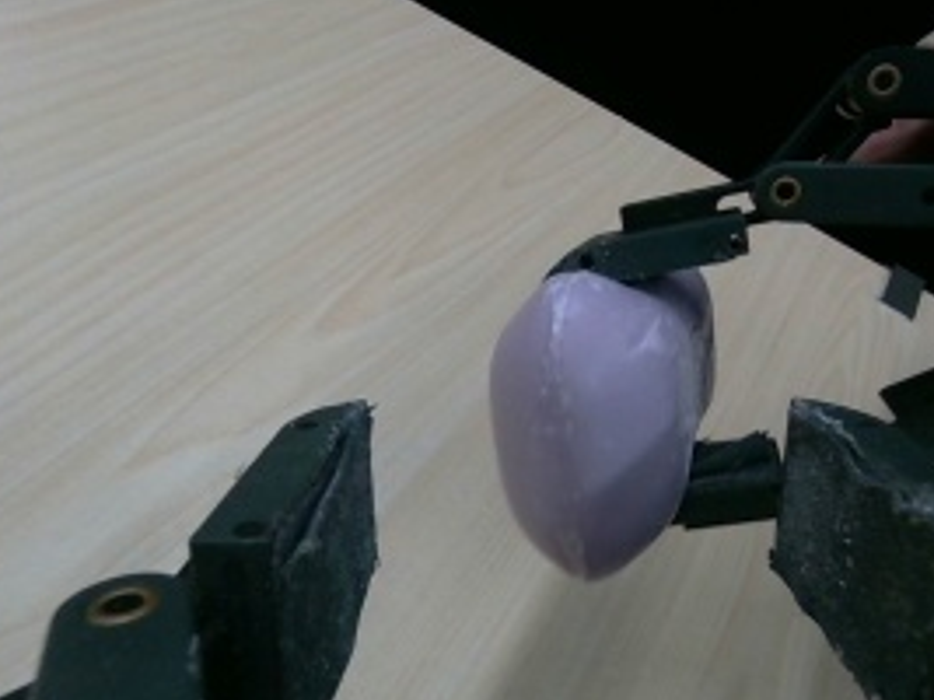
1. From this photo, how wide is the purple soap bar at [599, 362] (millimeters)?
37 mm
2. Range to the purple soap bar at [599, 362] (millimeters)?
124 mm
